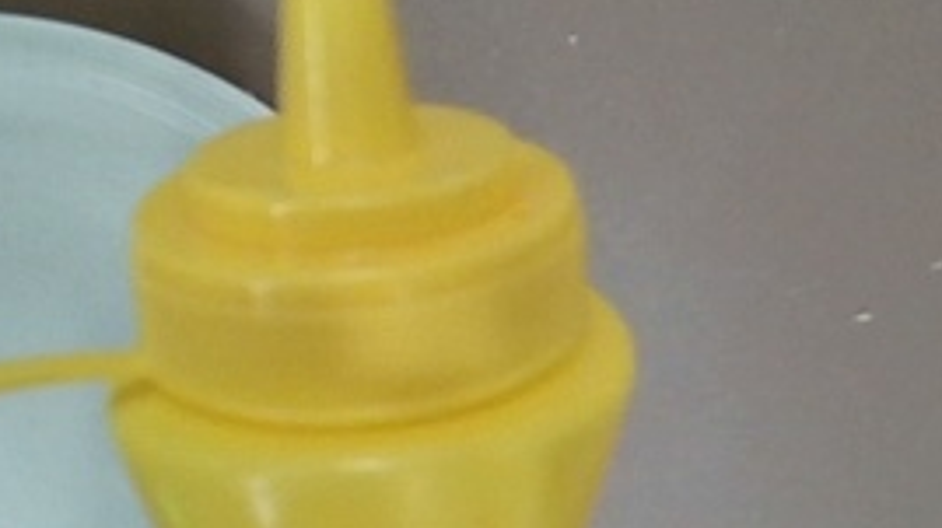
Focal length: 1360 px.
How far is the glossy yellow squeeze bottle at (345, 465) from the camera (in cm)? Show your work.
True span ≈ 3.9 cm
Endpoints: (114, 413), (581, 520)
Span in the image = √((581 - 114)² + (520 - 413)²) = 479 px
Depth = focal length · true span / span in the image = 1360 · 3.9 / 479 = 11.1 cm
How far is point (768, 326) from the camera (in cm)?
36.7
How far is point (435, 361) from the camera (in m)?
0.107
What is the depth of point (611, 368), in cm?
26.8
